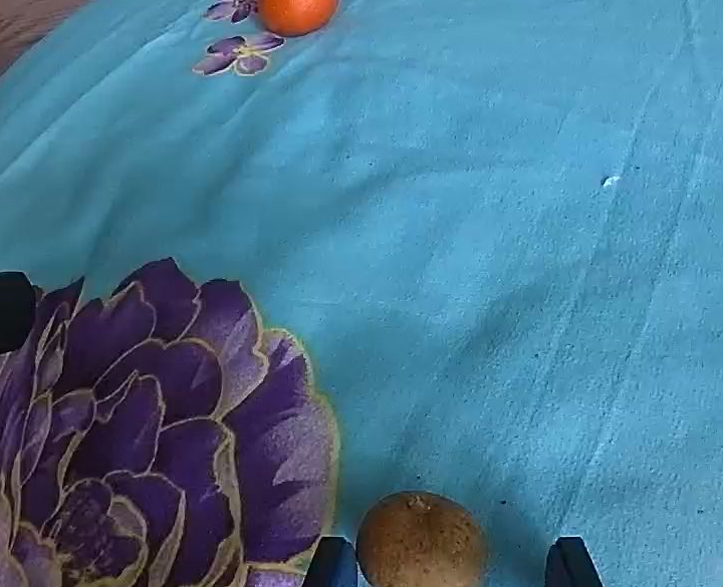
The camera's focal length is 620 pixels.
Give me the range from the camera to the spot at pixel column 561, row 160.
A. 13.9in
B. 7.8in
B.
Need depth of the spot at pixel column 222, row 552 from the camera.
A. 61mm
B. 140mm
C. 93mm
B.
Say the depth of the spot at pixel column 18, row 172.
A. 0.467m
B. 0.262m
B.
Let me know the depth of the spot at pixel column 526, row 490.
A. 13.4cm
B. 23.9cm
A.
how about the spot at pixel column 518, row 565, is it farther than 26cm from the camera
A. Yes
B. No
B.
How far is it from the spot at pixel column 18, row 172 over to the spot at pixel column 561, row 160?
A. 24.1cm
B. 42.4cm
A.
